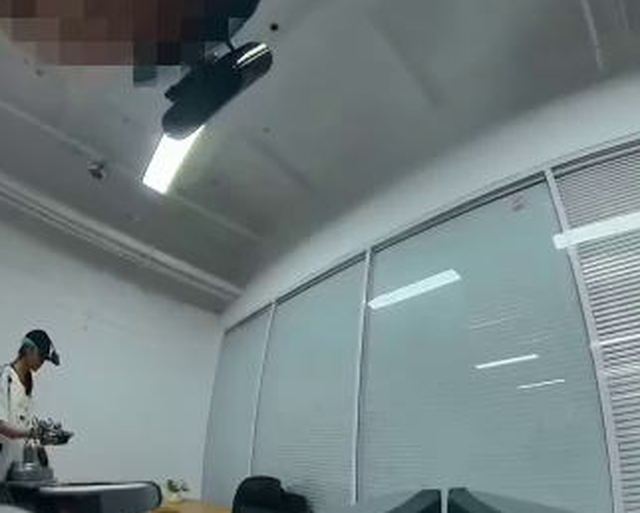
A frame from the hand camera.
1. Give the depth of the spot at [317, 98] relative to the camera. Roughly is fine.
approx. 9 feet
2. Which one is more in the foreground, the spot at [511, 317] or the spot at [311, 303]?
the spot at [511, 317]
3. Would you say the spot at [305, 191] lies more than 23 feet from where the camera is?
no
4. How much distance separates the camera from the spot at [617, 185]? Roughly is fine.
approx. 3 feet
5. How far is the spot at [193, 329] from me, looking through this camera? Roughly is fine.
approx. 11 feet
6. Based on this photo, what's the distance between the spot at [617, 185] and the spot at [305, 191]? Roughly is fine.
approx. 9 feet
7. Checking: how far is the spot at [432, 267] from my camera right now? Roughly is fine.
approx. 5 feet
8. How long would a straight line from the spot at [311, 303] to the spot at [193, 329] be? Roughly is fine.
approx. 6 feet
